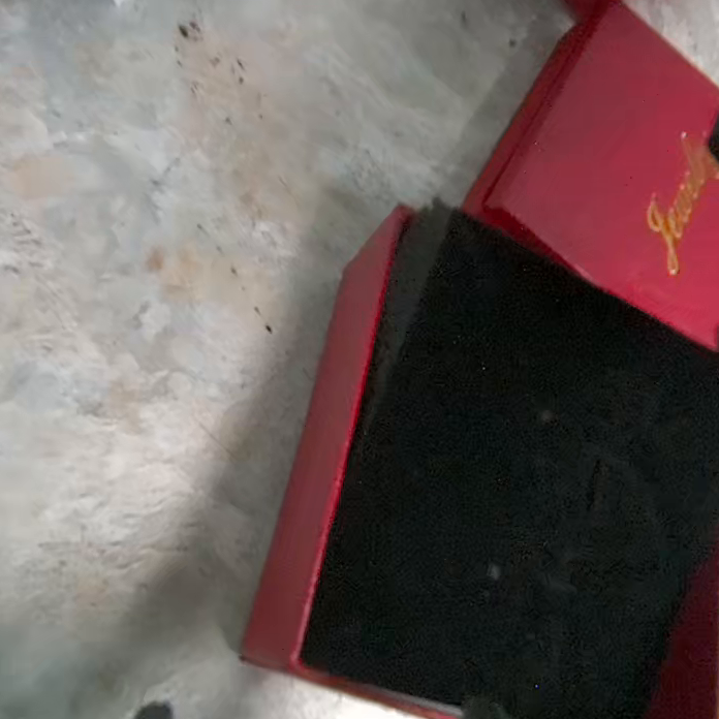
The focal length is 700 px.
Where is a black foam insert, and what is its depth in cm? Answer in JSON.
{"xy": [559, 433], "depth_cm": 12.7}
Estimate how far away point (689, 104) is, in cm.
18.8
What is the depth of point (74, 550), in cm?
12.6
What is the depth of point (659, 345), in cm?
13.4
